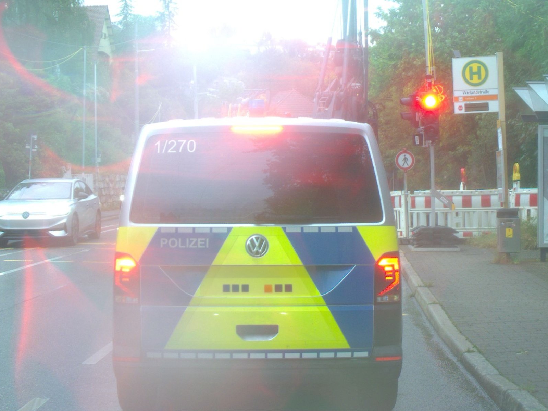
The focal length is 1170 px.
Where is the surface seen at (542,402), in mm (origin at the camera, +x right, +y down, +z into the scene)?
(1749, 1277, 7663)

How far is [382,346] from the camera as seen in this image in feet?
22.8

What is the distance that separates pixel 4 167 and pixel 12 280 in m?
25.6

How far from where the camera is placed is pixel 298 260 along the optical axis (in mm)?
6980

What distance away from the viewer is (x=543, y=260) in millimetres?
19964

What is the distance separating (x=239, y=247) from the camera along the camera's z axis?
7.00m

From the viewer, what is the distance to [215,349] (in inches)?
274

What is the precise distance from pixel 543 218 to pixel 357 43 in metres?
34.7

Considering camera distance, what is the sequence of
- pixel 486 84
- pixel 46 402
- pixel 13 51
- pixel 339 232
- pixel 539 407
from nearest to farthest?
pixel 339 232 → pixel 539 407 → pixel 46 402 → pixel 486 84 → pixel 13 51

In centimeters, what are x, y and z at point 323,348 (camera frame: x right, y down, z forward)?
(30, 85, 699)

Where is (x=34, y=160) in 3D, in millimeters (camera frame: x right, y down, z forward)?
(-8674, -1628, 42323)

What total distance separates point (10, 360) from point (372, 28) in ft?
166

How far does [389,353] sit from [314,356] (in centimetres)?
45

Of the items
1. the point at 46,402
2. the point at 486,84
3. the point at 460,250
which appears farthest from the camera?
the point at 460,250

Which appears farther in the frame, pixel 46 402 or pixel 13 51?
pixel 13 51

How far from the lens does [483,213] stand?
79.0 feet

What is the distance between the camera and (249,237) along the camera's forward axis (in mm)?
6974

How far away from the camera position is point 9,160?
139 feet

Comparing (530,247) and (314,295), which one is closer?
(314,295)

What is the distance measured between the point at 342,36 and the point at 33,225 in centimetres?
3414

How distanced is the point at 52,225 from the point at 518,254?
11.2 m

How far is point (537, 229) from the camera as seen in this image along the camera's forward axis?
22.6 metres

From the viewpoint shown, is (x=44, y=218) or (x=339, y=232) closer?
(x=339, y=232)
